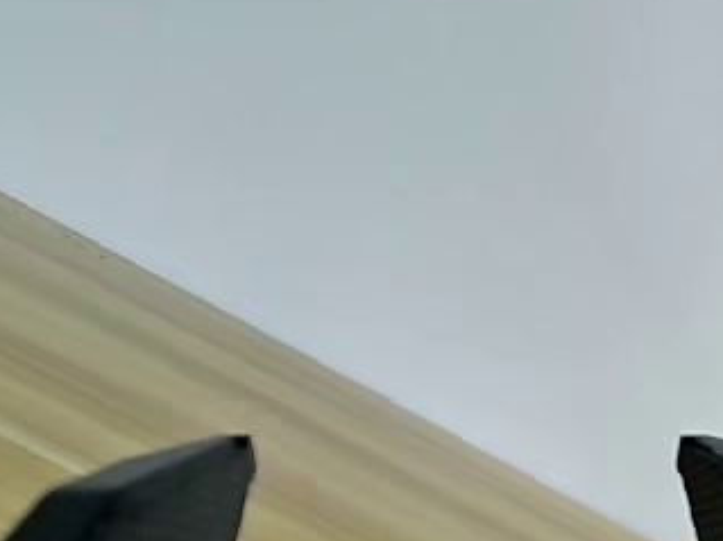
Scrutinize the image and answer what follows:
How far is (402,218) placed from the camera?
518 millimetres

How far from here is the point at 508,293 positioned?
530 mm

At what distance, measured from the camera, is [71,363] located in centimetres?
37.0

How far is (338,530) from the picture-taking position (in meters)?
0.342
